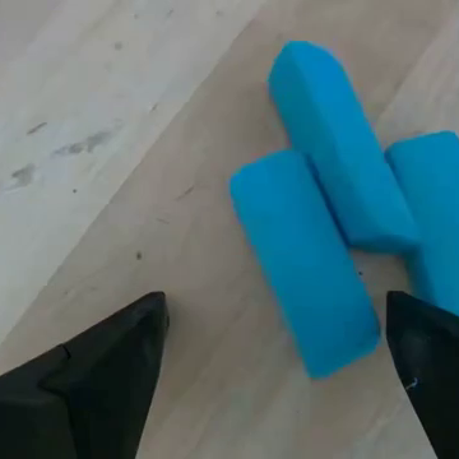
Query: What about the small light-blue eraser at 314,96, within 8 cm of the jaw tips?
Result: Yes
